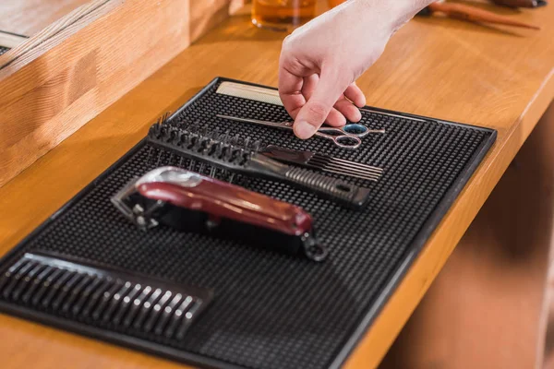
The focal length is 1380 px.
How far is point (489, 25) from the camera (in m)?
1.603
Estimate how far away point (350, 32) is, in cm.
130.6
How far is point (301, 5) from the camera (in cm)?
159.7
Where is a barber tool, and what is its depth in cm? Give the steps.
Position in the image: (251, 161)
Opposite edges: (150, 130), (366, 198)
Apparent size = sqrt((366 - 150)^2 + (198 - 130)^2) = 226 px
True size: about 20.3 cm
Distance from the camera = focal length * true size / apparent size = 1380 * 20.3 / 226 = 124.0 cm
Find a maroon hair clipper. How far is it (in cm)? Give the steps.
Position in the image: (217, 211)
Opposite edges: (123, 189), (326, 250)
Apparent size = sqrt((326 - 123)^2 + (250 - 189)^2) = 212 px
True size: about 17.6 cm
Distance from the camera = focal length * true size / apparent size = 1380 * 17.6 / 212 = 114.6 cm
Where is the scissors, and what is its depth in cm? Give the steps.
Position in the image: (329, 133)
Opposite edges: (218, 116), (384, 131)
Apparent size = sqrt((384 - 218)^2 + (131 - 116)^2) = 167 px
True size: about 16.1 cm
Distance from the camera = focal length * true size / apparent size = 1380 * 16.1 / 167 = 133.0 cm
